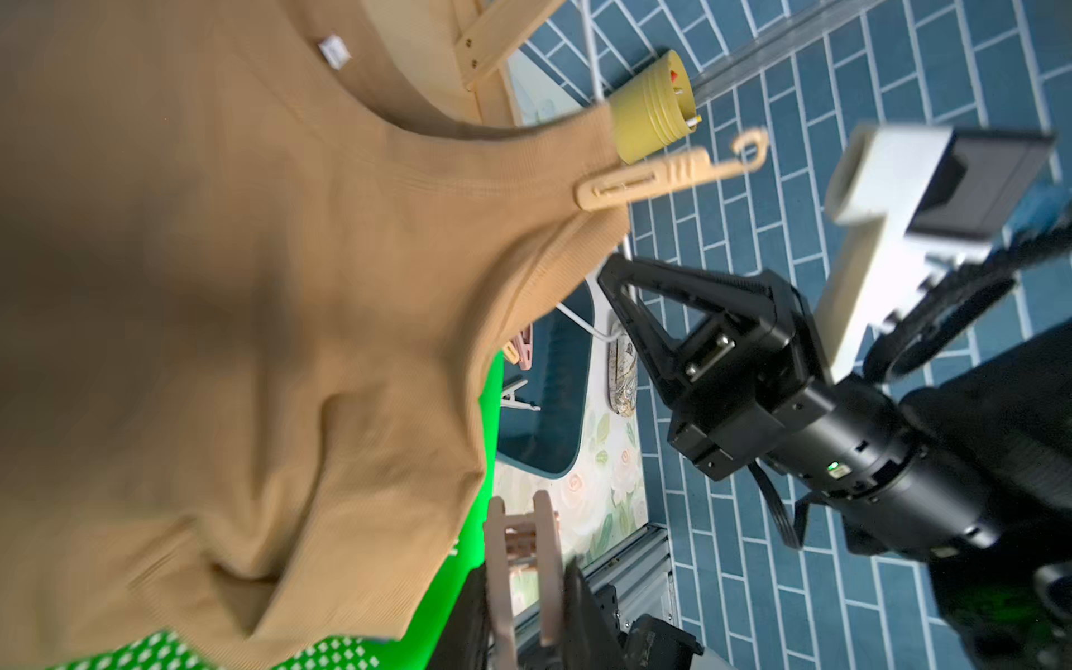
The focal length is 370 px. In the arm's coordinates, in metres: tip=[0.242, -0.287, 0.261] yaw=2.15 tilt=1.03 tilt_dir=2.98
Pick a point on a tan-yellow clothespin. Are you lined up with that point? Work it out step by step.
Tan-yellow clothespin: at (645, 180)
Where the gripper would land if it went straight down: (348, 522)
Error right in the picture ≈ 0.059 m
Error up in the picture ≈ 0.130 m
Picture right, in the arm's axes = (cos(yaw), sin(yaw)) = (cos(2.15), sin(2.15)) = (-0.547, 0.837)
Picture up, in the arm's axes = (-sin(yaw), cos(yaw)) = (-0.837, -0.547)
Move = error right × picture right + error up × picture up = 0.059 × (-0.547, 0.837) + 0.130 × (-0.837, -0.547) = (-0.141, -0.022) m
Goal = tip + move = (0.242, -0.287) + (-0.141, -0.022) = (0.101, -0.309) m
Distance to move = √((-0.141)² + (-0.022)²) = 0.143 m
Lined up (within 0.02 m)? 0.143 ≥ 0.02, so no
